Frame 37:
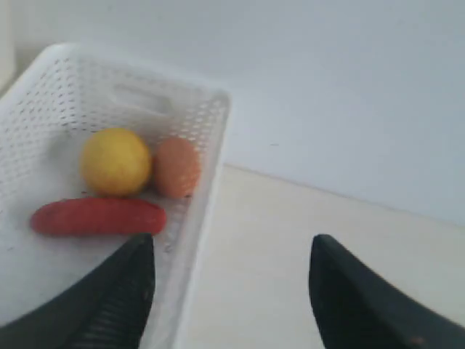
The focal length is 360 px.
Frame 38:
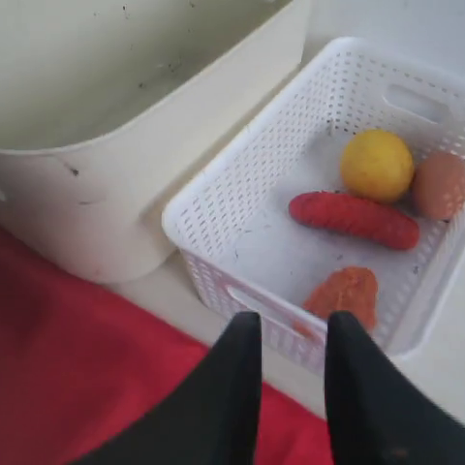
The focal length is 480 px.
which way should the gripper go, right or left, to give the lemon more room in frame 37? right
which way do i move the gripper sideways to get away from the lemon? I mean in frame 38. left
